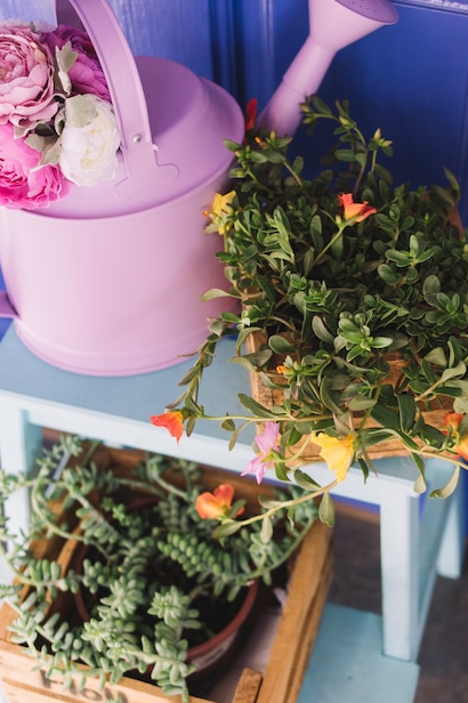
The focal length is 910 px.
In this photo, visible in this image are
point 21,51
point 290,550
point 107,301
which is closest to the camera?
point 21,51

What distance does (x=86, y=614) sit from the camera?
3.38 ft

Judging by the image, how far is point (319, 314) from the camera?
2.49 feet

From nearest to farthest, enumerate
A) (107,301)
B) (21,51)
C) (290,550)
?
(21,51)
(107,301)
(290,550)

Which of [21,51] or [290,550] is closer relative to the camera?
[21,51]

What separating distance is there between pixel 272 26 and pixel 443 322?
1.30 ft

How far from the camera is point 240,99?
1.03 meters

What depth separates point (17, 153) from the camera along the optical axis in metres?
0.72

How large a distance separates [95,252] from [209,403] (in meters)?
0.19

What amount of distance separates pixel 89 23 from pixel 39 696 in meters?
0.70

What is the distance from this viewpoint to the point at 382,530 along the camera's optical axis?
3.15 ft

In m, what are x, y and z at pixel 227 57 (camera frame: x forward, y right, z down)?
(0.98, -0.01, -0.32)

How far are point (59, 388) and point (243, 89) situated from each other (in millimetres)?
392

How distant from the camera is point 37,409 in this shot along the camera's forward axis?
0.93 meters

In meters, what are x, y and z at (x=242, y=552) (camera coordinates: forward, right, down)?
(1.06, 0.01, 0.23)

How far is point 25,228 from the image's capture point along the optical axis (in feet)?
2.63

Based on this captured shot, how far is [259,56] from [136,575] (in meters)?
0.59

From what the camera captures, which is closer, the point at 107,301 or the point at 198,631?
the point at 107,301

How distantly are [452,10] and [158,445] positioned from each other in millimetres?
508

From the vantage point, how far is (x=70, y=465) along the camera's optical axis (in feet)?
3.77

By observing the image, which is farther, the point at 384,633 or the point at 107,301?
the point at 384,633

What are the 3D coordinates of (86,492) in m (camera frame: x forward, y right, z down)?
(1.04, -0.17, 0.16)

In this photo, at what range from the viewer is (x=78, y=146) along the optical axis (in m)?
0.71
